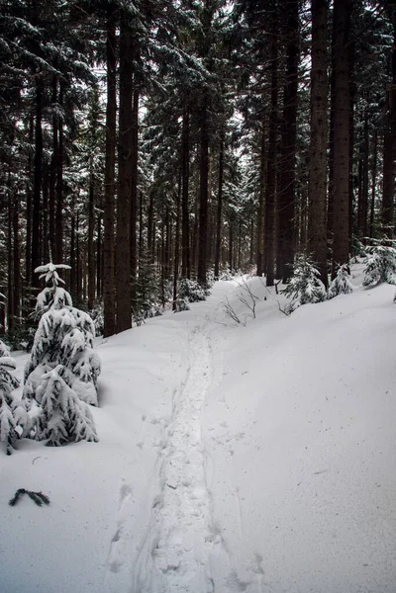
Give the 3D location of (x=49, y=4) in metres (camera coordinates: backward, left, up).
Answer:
(-8.69, 4.15, 8.15)

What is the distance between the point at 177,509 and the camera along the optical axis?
10.7 feet

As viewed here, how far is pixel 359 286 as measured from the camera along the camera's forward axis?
7516 millimetres

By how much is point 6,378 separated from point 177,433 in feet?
8.65

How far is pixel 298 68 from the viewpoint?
10875 millimetres

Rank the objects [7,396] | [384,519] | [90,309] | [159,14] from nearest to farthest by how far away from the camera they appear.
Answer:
[384,519] < [7,396] < [159,14] < [90,309]

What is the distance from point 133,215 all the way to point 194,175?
31.4ft

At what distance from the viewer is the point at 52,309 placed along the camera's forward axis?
3541mm

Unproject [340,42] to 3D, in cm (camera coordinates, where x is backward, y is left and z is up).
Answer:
(-755, -344, 615)

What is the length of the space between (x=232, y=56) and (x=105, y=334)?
1149cm

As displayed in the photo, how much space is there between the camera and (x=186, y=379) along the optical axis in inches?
268

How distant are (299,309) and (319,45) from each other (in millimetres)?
6035

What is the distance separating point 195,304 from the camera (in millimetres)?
15688

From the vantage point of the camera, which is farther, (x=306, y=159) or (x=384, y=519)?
(x=306, y=159)

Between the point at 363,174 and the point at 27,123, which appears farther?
the point at 363,174

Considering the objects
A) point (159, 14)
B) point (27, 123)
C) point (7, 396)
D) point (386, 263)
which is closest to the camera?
point (7, 396)

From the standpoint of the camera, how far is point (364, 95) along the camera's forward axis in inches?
635

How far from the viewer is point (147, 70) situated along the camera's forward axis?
31.0ft

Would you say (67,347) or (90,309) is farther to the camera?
(90,309)

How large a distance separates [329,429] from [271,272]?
11887 millimetres

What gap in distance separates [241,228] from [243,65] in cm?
3327

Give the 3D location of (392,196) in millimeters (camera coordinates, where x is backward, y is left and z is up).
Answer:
(-12211, -7615, 3934)

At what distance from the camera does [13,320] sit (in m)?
14.9
